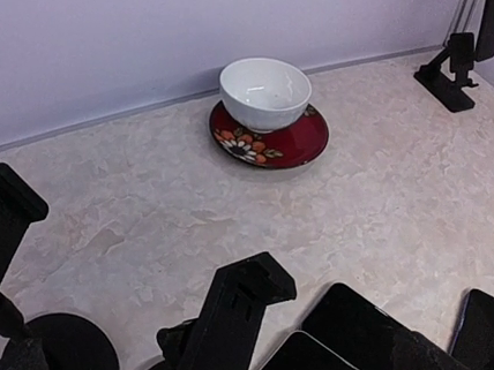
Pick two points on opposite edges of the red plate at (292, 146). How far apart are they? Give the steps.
Actual size ≈ 15.1 cm
Edge pixels: (213, 134), (328, 138)
Size in the image = √((328 − 213)² + (138 − 134)²) = 115 px
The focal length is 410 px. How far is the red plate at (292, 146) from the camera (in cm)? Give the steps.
Distance = focal length × actual size ÷ size in the image = 410 × 15.1 ÷ 115 = 53.8 cm
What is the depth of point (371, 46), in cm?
73.2
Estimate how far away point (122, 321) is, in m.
0.360
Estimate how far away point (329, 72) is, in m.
0.674
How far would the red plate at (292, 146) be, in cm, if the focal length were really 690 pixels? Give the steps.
Distance = focal length × actual size ÷ size in the image = 690 × 15.1 ÷ 115 = 90.6 cm
